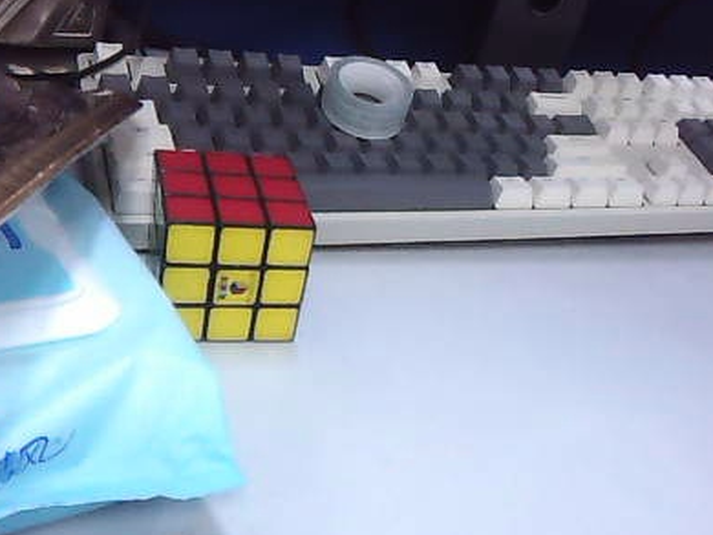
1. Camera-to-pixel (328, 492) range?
From where the picture was taken, pixel (328, 492) is about 0.284 m away.
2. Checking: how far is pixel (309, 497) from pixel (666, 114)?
A straight line from pixel (309, 497) to pixel (666, 114) would be 0.370 m long.
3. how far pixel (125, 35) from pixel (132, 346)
The real-world distance between pixel (125, 35) and pixel (132, 346) is approximately 0.273 m.
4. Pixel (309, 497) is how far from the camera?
The estimated depth of pixel (309, 497) from the camera is 0.281 m.
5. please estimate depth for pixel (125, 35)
The camera sees pixel (125, 35) at a depth of 0.477 m.
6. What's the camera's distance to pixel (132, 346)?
The estimated depth of pixel (132, 346) from the camera is 0.259 m.
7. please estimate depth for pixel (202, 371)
Measured from the camera, pixel (202, 371) is 0.260 m away.
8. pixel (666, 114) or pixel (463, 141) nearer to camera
Between pixel (666, 114) and pixel (463, 141), the one closer to the camera is pixel (463, 141).
